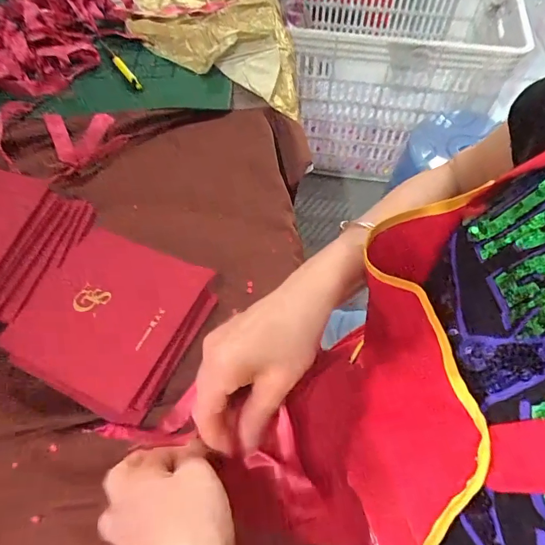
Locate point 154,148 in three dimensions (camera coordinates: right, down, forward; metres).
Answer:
(-0.149, -0.157, 0.505)

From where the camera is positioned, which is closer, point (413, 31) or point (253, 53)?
point (253, 53)

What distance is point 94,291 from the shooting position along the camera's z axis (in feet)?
1.198

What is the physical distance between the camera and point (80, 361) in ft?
1.130

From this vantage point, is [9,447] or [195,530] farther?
[9,447]

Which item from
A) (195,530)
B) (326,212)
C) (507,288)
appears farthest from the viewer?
(326,212)

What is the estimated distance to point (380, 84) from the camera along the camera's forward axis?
95.4cm

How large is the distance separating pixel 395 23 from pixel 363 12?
0.113m

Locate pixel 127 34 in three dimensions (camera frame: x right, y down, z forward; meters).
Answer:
(-0.218, -0.357, 0.597)

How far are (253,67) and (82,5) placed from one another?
0.927 ft

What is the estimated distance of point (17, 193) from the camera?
40.9 cm

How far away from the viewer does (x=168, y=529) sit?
21.2 cm

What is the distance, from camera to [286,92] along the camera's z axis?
0.572 meters

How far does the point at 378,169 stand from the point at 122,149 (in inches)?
33.51

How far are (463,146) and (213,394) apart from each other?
849mm

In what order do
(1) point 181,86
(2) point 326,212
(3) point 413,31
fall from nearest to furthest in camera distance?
(1) point 181,86 < (2) point 326,212 < (3) point 413,31

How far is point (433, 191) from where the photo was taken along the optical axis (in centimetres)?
31.7

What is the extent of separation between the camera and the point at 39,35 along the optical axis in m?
0.560

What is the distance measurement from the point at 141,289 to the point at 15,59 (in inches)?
16.25

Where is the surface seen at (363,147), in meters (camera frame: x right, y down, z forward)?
(0.256, -0.352, 1.122)

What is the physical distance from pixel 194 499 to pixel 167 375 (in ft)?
0.465

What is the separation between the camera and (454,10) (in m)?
1.209

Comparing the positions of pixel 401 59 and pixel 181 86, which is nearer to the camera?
pixel 181 86
